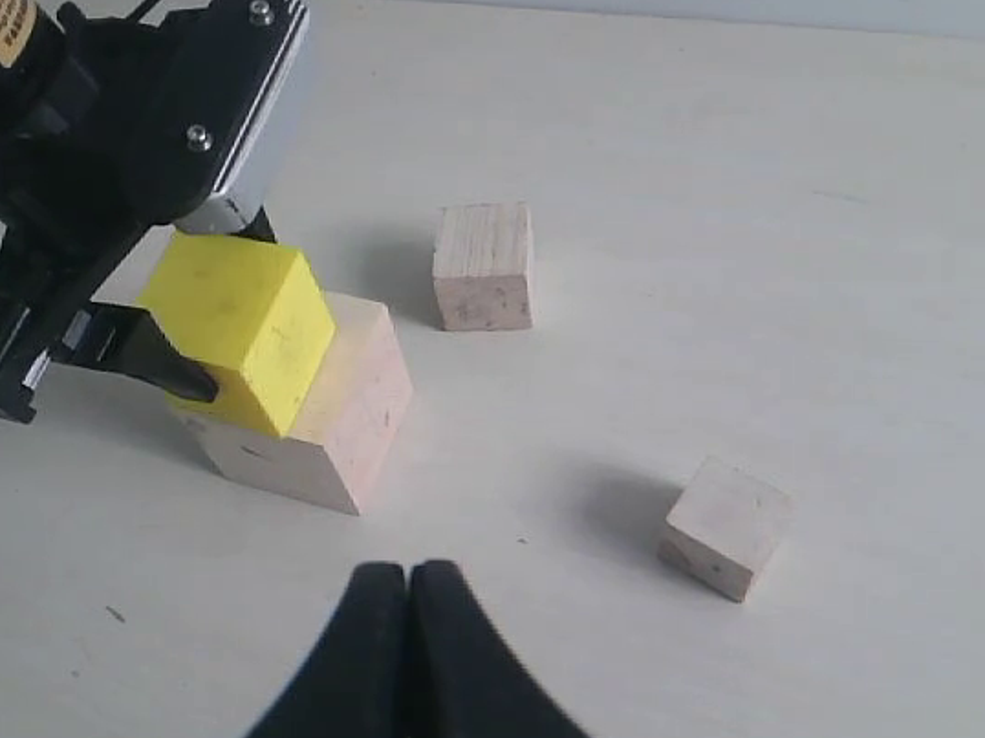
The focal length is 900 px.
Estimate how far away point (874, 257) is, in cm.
48.1
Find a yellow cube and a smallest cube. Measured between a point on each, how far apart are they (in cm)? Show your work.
Yellow cube: at (238, 304), depth ≈ 36.4 cm
Smallest cube: at (482, 266), depth ≈ 46.6 cm
Offset across the image ≈ 11.2 cm
Depth offset = 46.6 - 36.4 = 10.2 cm
Total distance = √(offset across the image² + depth offset²) = √(11.2² + 10.2²) = 15.1 cm
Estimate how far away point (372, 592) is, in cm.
10.5
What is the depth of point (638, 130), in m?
0.564
